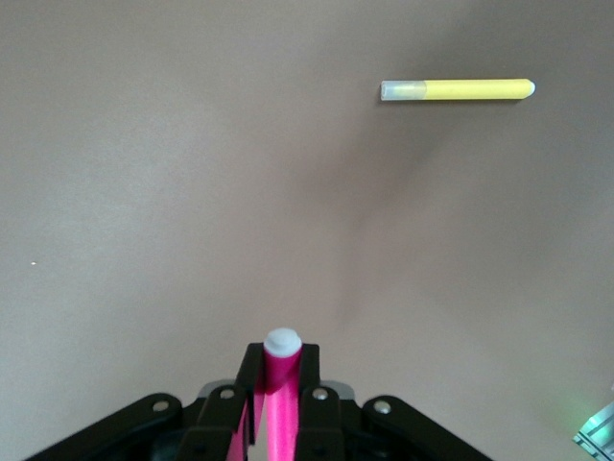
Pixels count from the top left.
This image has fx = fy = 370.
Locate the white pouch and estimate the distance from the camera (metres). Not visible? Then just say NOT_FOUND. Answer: NOT_FOUND
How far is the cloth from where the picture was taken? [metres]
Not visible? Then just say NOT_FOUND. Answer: NOT_FOUND
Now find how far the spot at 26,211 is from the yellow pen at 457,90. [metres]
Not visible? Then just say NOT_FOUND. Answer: 0.382 m
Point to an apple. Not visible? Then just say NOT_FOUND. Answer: NOT_FOUND
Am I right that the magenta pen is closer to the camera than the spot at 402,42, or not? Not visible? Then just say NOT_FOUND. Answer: yes
